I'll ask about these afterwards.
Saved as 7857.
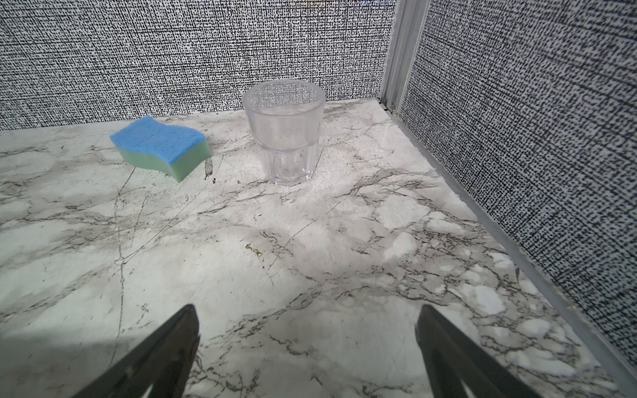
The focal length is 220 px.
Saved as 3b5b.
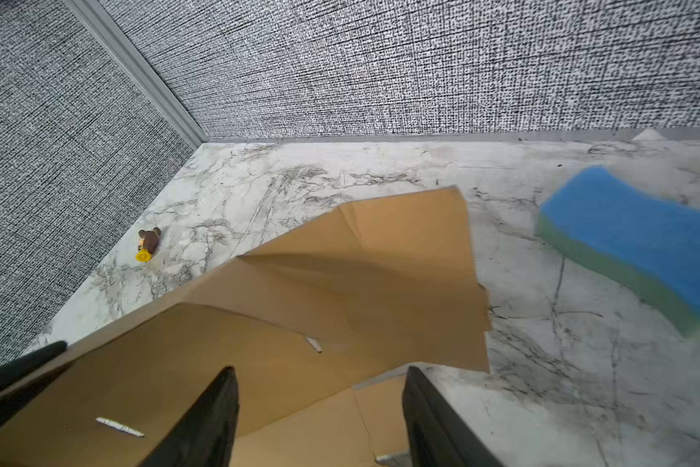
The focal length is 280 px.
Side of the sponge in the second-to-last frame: left.
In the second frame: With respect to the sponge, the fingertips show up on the left side of the frame.
